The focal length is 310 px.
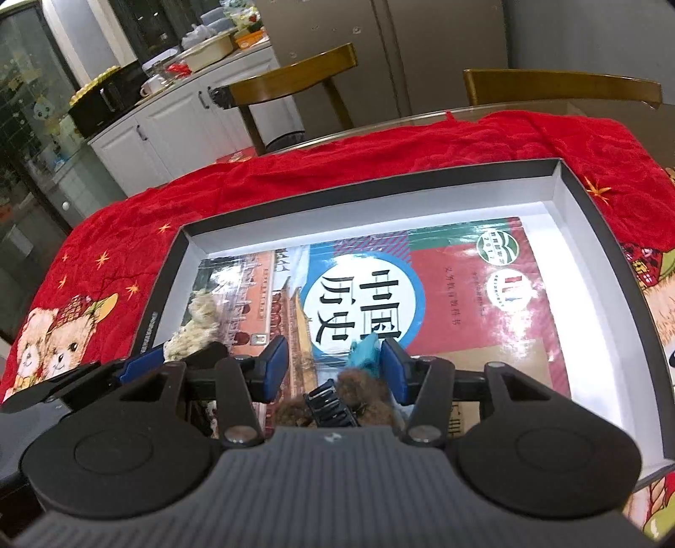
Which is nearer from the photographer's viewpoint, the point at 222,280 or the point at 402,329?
the point at 402,329

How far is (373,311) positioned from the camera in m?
0.196

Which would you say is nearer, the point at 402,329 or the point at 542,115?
the point at 402,329

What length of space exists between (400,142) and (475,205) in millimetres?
122

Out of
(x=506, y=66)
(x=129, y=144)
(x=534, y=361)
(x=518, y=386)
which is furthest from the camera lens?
(x=129, y=144)

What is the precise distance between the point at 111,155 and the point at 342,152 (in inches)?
78.99

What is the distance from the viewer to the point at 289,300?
220 millimetres

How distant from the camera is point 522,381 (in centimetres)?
7.2

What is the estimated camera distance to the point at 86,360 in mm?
257

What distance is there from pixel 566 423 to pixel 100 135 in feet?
7.312

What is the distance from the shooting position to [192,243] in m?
0.272

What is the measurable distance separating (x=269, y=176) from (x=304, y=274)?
0.150 meters

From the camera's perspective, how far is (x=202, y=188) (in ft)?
1.231

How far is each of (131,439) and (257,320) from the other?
0.172 metres

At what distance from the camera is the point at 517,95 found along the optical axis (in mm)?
406

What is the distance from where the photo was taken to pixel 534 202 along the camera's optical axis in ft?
0.668

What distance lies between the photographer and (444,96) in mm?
1115

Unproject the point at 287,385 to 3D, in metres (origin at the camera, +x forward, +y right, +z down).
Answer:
(0.182, -0.029, 0.072)

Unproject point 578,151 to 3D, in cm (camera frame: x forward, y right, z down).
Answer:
(22.7, 24.4, -11.6)

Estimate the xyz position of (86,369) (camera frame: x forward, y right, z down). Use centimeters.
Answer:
(15.7, -16.9, 7.0)

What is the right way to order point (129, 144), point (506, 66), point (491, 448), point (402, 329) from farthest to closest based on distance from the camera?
point (129, 144)
point (506, 66)
point (402, 329)
point (491, 448)

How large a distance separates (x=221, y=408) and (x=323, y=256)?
0.573ft

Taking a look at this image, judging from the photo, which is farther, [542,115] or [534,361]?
[542,115]
